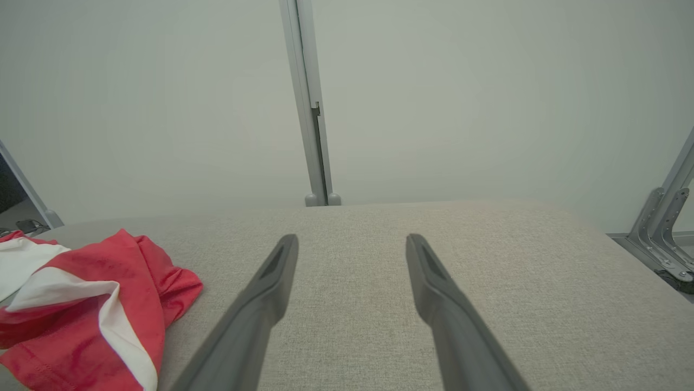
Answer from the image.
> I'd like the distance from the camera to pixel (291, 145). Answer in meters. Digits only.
0.760
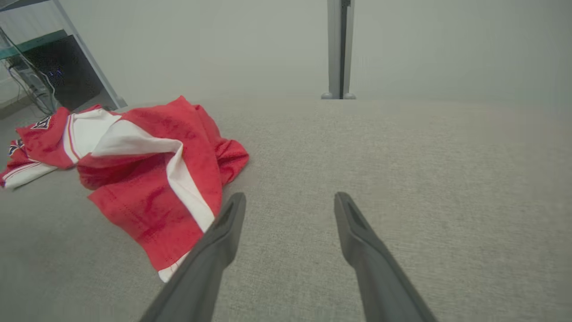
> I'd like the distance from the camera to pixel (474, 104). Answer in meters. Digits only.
0.343
